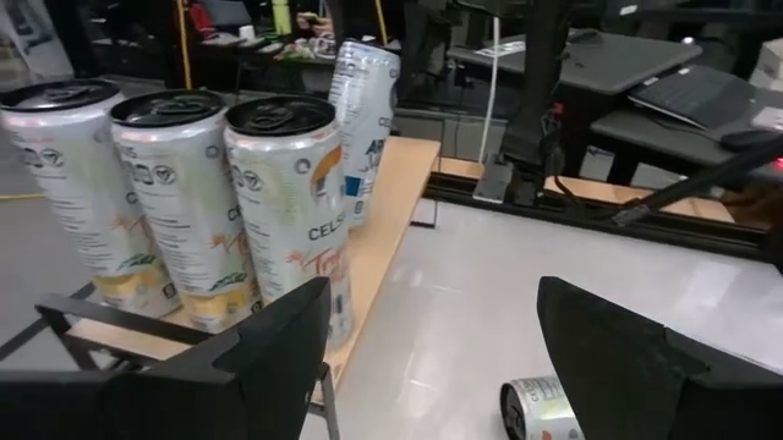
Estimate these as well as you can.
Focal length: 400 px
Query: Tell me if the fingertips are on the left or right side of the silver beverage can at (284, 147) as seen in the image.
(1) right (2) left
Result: (1)
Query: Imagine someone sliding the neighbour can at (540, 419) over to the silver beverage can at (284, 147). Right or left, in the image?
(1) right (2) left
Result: (2)
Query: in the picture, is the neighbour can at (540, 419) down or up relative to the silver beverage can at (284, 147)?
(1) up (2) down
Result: (2)
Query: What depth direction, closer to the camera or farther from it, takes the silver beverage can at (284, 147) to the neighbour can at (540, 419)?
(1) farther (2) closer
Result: (1)
